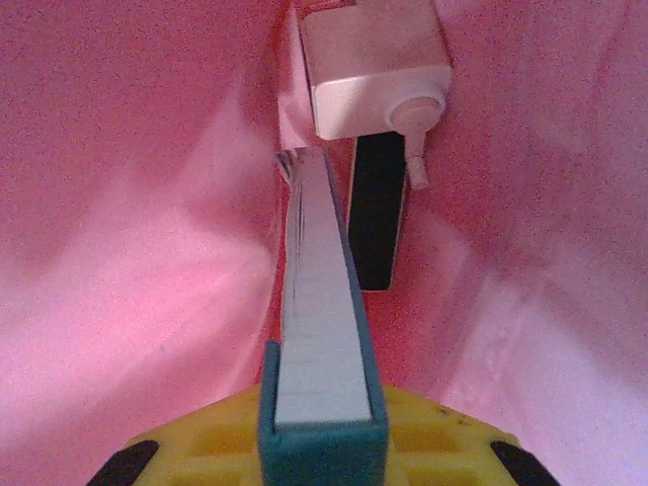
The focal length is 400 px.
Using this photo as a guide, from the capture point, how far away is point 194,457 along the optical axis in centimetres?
6.0

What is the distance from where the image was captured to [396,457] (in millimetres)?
60

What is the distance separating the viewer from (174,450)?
6.2 centimetres

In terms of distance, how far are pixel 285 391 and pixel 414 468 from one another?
22mm

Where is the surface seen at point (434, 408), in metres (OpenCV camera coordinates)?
(0.021, 0.030, 0.074)

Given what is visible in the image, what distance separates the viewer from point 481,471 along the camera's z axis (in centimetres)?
5.6

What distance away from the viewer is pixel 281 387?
5.9 centimetres

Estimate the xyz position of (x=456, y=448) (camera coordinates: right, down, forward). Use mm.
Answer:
(21, 32, 64)

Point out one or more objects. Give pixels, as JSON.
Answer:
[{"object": "white charger", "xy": [375, 71]}, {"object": "teal-covered book", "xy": [319, 335]}]

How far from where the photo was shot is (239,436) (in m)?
0.071

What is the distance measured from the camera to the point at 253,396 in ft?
0.258

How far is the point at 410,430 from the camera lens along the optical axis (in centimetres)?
7.1
